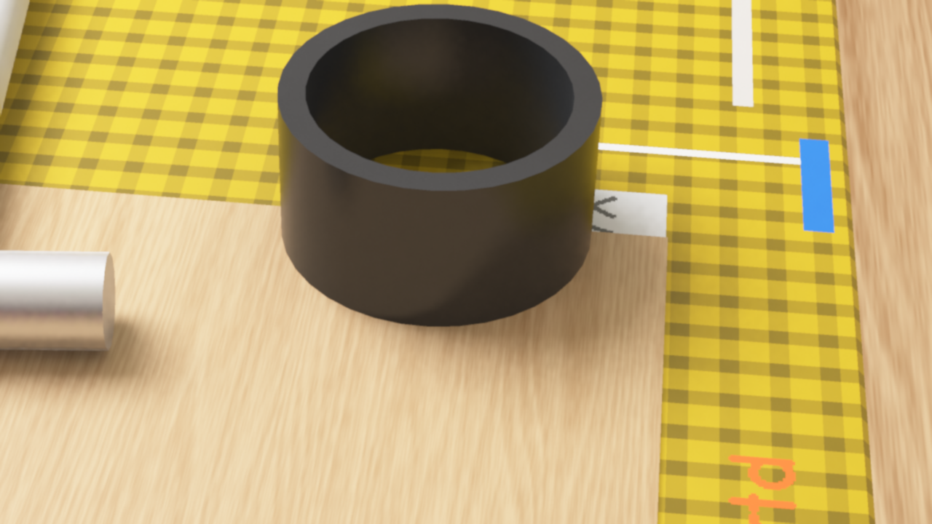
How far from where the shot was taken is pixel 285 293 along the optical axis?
2.071ft

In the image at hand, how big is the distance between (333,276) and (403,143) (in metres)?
0.074

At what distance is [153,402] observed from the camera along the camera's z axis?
0.595 m

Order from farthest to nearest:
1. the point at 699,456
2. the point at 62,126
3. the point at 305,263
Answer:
the point at 62,126, the point at 305,263, the point at 699,456

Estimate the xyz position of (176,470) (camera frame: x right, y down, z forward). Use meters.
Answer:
(-0.075, 0.054, 0.575)

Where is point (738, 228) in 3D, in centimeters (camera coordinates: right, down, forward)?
(8.1, -1.0, 66.2)

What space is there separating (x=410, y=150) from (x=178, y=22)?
0.346ft

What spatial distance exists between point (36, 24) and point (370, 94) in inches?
5.36

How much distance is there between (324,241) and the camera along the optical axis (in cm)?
61.8

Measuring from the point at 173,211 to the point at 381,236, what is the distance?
8.4cm

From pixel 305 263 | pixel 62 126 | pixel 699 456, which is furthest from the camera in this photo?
pixel 62 126

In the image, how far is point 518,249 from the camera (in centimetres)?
61.2

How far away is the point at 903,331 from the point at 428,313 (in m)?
1.275

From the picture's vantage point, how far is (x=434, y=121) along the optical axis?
0.680m

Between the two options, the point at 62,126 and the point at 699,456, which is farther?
the point at 62,126

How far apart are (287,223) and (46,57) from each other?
0.133m

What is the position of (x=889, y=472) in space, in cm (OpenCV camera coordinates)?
(32.5, 16.2, 170.8)

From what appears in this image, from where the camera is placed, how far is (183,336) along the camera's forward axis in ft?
2.020

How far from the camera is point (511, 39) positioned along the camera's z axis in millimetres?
654

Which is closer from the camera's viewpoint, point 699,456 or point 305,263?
point 699,456

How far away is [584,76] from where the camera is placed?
63.5 cm

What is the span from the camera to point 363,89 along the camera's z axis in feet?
2.176
